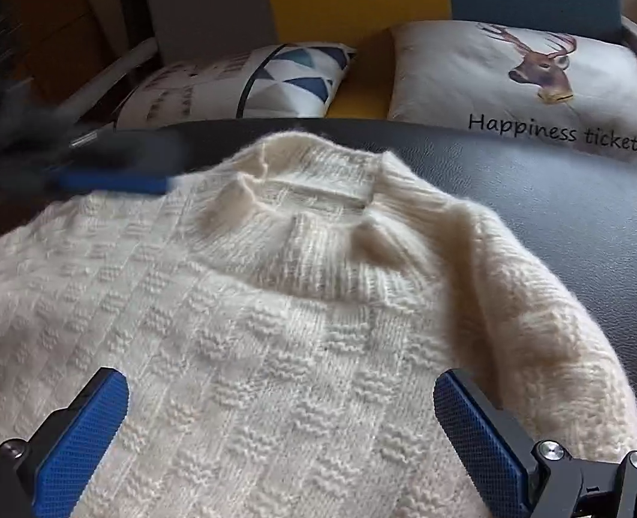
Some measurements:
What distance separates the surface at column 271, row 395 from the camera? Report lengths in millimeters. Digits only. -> 154
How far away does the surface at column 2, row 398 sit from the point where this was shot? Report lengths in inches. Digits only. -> 6
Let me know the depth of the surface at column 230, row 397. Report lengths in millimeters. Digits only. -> 156
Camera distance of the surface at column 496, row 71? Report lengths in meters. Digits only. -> 0.47
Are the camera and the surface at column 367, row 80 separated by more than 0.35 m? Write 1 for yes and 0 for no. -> 1
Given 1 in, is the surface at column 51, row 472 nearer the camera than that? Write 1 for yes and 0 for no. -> 0
